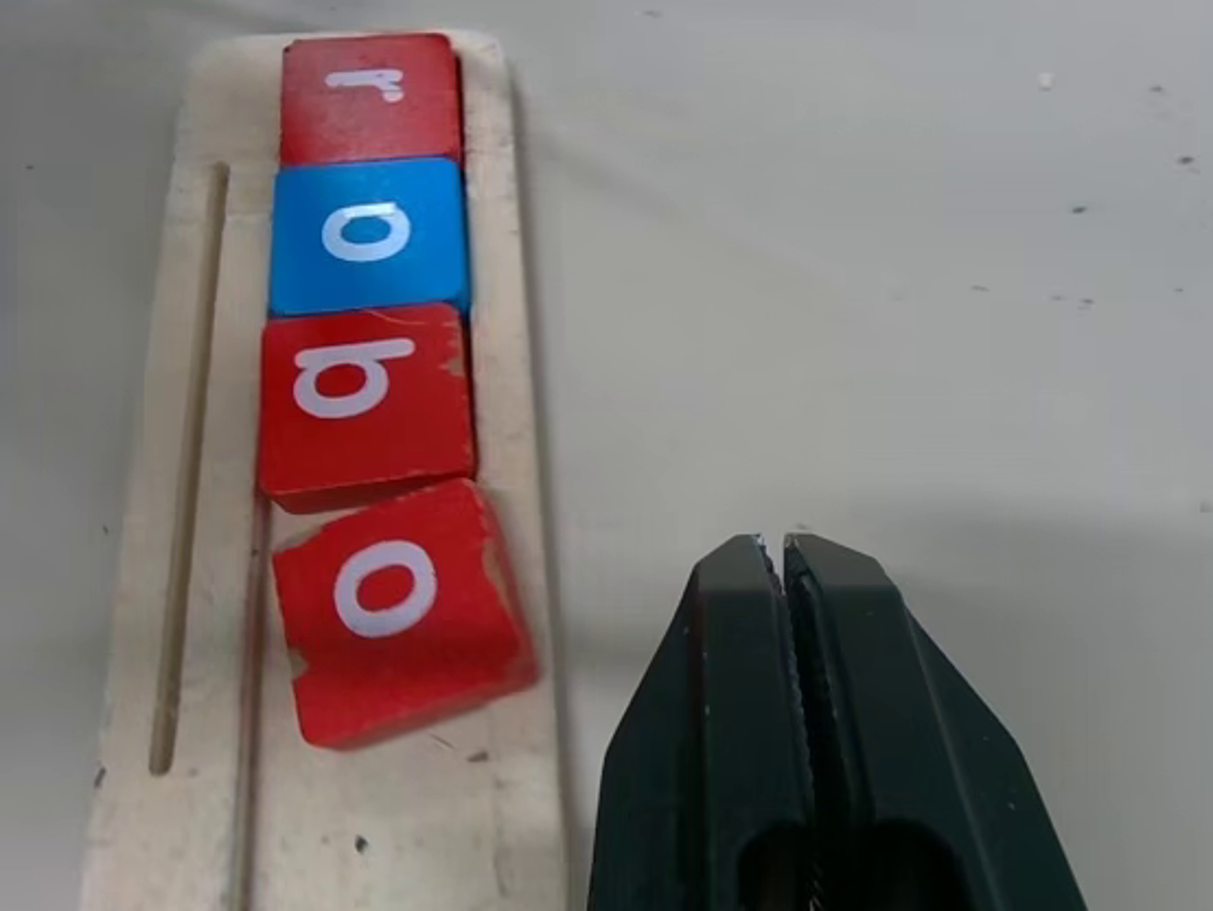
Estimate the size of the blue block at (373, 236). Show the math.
Real size ~ 3.2 cm
Opposite edges: (273, 238), (464, 236)
Size in pixels = sqrt((464 - 273)**2 + (238 - 236)**2) = 191 px
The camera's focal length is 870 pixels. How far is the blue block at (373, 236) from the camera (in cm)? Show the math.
Depth = focal length * real size / size in pixels = 870 * 3.2 / 191 = 14.6 cm
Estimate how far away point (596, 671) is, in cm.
12.8
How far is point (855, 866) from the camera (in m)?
0.061
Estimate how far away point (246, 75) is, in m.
0.172
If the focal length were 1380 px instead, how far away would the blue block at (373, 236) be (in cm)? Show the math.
Depth = focal length * real size / size in pixels = 1380 * 3.2 / 191 = 23.1 cm
